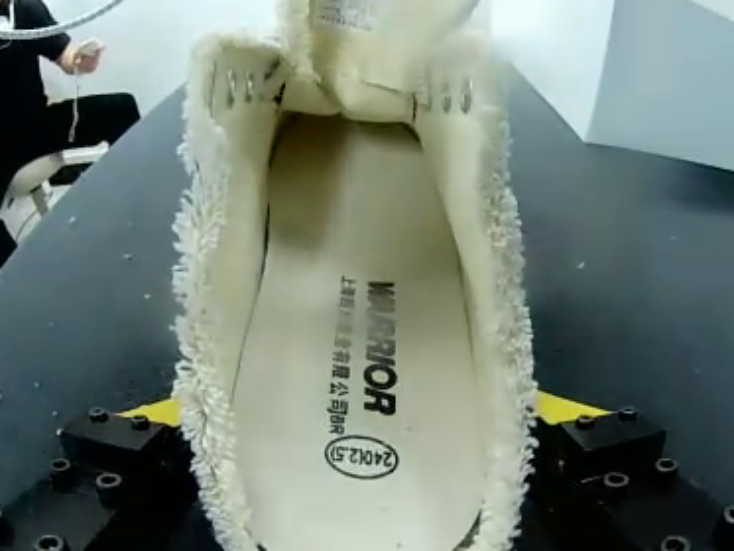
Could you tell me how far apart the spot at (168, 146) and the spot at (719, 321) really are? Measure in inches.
14.3 inches.
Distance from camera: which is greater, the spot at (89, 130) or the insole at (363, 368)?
The spot at (89, 130).
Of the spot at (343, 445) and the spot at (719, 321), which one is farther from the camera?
The spot at (719, 321).
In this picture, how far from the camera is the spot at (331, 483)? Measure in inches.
3.3 inches.
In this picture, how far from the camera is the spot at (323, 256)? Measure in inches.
5.1 inches.
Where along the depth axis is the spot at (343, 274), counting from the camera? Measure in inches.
5.0 inches.
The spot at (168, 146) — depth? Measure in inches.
10.7 inches.
